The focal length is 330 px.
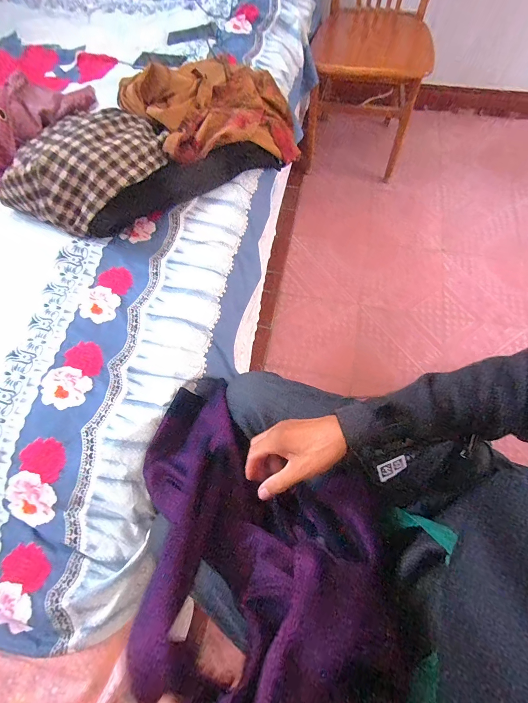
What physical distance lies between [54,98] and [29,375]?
0.697 metres

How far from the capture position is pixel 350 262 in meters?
1.328

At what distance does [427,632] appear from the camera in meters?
0.329

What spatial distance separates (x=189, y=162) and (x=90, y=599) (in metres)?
0.850

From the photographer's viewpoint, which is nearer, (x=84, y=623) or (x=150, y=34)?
(x=84, y=623)

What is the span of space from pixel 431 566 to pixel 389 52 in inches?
69.05

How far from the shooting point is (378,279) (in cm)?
128.3

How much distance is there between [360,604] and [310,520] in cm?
9.5

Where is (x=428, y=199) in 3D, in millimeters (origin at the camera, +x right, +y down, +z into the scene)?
(711, -659, 1418)

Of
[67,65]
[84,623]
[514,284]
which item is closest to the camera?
[84,623]

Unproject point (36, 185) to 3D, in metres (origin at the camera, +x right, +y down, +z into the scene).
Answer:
(-0.448, -0.328, 0.644)

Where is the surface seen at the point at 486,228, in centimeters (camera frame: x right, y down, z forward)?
(91.0, -50.1, 133.7)

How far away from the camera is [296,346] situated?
1175 millimetres

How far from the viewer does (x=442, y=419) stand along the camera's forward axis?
0.396 metres

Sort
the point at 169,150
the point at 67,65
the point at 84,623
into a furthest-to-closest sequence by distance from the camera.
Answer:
1. the point at 67,65
2. the point at 169,150
3. the point at 84,623

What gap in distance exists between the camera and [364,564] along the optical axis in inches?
14.81

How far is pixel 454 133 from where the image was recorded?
61.46 inches

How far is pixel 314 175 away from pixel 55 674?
1685mm

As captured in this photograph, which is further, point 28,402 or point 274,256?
point 274,256

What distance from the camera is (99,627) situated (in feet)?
1.544

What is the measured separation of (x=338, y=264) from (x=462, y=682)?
1.227 meters

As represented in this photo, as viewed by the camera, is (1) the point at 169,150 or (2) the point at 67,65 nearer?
(1) the point at 169,150

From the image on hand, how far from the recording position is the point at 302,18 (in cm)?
103.1
